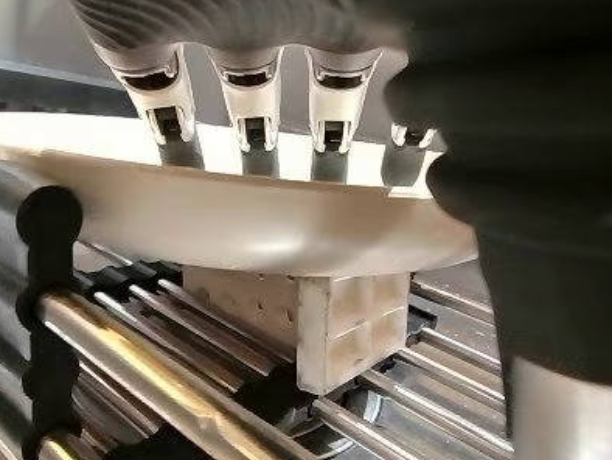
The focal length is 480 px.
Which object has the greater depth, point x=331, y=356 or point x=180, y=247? point x=331, y=356
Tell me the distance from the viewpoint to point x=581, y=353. approx. 0.061 meters
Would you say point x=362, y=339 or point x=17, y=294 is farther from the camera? point x=362, y=339
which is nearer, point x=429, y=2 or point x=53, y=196 point x=429, y=2
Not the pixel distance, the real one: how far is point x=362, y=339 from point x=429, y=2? approx. 0.136 meters
